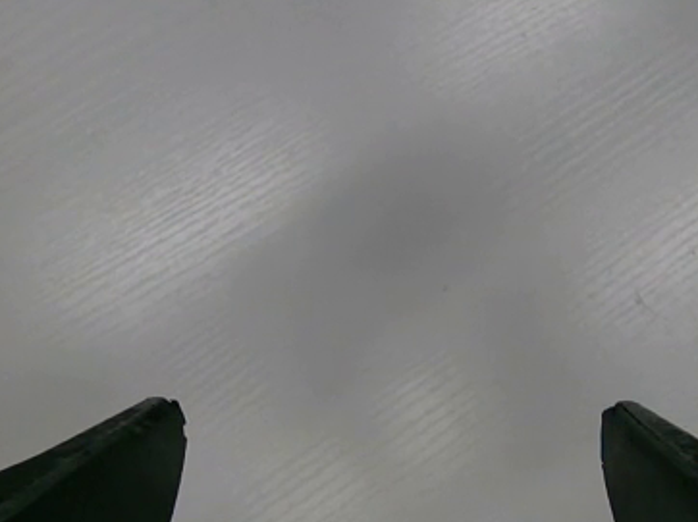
Give me the depth of the surface at (x=575, y=243). (Unit: inches) A rough figure will do. Format: JSON
Answer: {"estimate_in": 12}
Range to the surface at (x=515, y=68) in inches? A rough figure will do. Format: JSON
Answer: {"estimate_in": 12}
Can you tell how far the surface at (x=656, y=303) is from the camera in inches? A rough figure will do. Format: JSON
Answer: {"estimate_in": 12}
please estimate depth for the surface at (x=95, y=135)
(Unit: inches) A rough figure will do. Format: JSON
Answer: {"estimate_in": 12}
